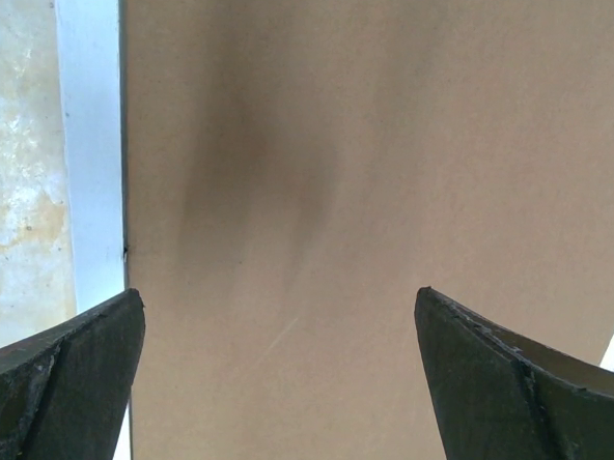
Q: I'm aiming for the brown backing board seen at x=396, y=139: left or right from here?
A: right
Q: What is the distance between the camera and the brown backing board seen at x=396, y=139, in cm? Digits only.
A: 20.9
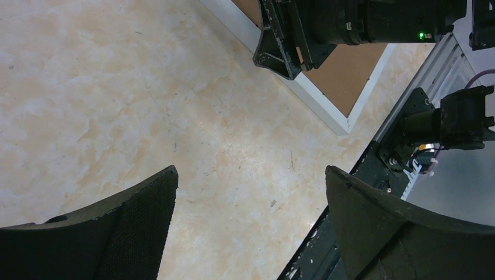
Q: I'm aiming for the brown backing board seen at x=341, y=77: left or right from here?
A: right
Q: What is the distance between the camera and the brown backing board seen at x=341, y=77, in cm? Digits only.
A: 40.8
